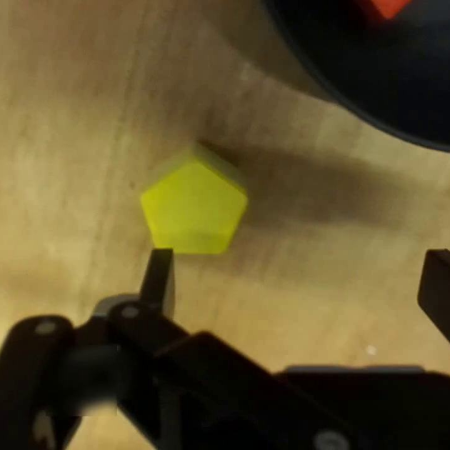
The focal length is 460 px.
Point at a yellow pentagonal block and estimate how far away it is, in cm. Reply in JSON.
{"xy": [194, 200], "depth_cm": 17.1}
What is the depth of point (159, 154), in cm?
20.5
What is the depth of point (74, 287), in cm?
22.9
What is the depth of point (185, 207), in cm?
17.2
